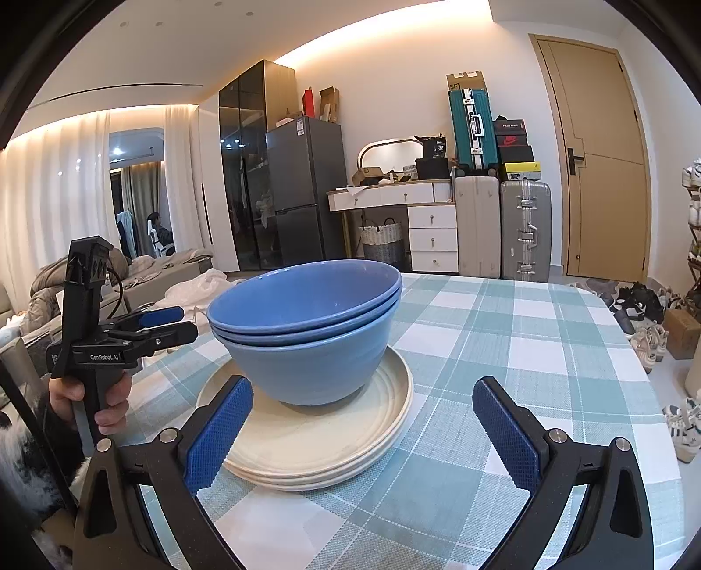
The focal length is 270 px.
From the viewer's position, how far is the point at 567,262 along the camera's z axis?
1886 millimetres

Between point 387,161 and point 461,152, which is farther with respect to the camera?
point 387,161

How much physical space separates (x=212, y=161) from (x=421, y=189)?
2.84 m

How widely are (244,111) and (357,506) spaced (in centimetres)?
355.5

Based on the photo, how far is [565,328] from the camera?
0.33m

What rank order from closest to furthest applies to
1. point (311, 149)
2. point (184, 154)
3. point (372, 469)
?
1. point (372, 469)
2. point (311, 149)
3. point (184, 154)

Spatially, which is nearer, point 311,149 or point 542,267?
point 542,267

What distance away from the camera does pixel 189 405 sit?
0.945ft

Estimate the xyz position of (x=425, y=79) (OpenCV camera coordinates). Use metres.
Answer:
(0.661, -1.950, 1.914)

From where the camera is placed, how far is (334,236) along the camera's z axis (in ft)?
8.42

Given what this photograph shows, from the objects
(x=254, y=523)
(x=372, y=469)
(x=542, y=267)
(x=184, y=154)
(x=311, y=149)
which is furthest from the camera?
(x=184, y=154)

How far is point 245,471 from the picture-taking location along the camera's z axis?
15.1cm

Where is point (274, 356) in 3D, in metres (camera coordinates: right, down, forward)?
(-0.052, 0.048, 0.172)

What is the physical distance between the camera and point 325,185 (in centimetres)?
240.1

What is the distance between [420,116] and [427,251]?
1.31 m

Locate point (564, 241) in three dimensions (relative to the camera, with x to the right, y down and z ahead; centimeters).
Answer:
(192.1, -44.1, 184.6)

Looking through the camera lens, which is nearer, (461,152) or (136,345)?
(136,345)

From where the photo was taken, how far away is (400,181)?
197.8 centimetres

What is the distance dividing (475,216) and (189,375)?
1925 mm

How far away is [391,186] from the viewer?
6.638 feet

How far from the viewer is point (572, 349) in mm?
280

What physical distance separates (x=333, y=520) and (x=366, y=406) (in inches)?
4.73
